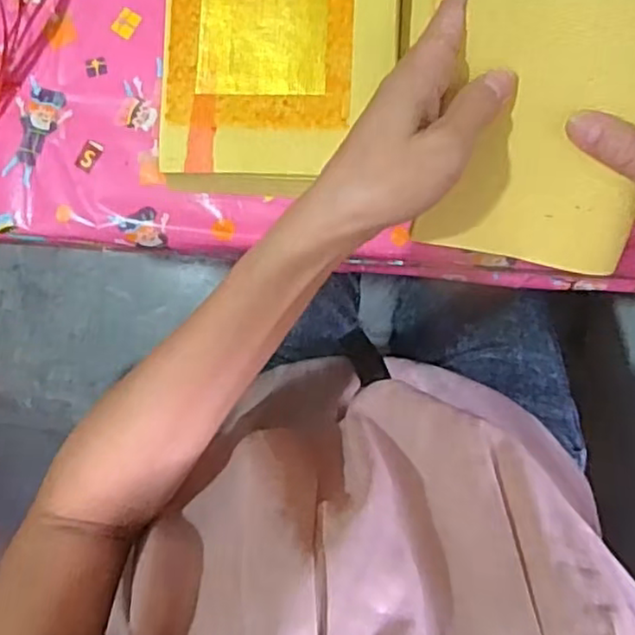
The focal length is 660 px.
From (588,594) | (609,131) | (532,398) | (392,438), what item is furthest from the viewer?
(532,398)

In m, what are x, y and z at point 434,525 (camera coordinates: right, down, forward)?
(0.054, 0.094, 0.333)

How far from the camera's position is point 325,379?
55.8 cm

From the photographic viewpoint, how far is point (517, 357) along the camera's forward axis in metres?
0.618

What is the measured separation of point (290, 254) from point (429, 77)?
0.332 feet

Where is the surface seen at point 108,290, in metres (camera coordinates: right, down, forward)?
(-0.416, -0.060, 1.291)

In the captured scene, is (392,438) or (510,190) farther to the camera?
(392,438)

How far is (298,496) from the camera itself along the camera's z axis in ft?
1.097

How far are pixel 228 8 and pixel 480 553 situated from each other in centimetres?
36.1

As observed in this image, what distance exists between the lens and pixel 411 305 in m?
0.675

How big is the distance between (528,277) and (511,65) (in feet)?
0.766

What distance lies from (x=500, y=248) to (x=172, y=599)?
0.233 m

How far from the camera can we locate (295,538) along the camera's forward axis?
291mm

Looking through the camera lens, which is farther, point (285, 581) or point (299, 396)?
point (299, 396)

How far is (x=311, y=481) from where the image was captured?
0.367 metres

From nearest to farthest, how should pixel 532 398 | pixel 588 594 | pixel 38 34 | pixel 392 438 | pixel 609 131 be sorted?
pixel 588 594, pixel 609 131, pixel 392 438, pixel 38 34, pixel 532 398

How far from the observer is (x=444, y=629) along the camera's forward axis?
0.285 meters

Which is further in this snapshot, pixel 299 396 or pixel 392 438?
pixel 299 396

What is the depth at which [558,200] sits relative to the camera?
33.7 cm

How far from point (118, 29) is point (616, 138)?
362 mm

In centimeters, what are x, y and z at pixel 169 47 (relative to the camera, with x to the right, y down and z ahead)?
(-10.3, -18.9, 43.1)

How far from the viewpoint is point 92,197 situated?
47.8 cm

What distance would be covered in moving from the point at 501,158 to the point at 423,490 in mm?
171
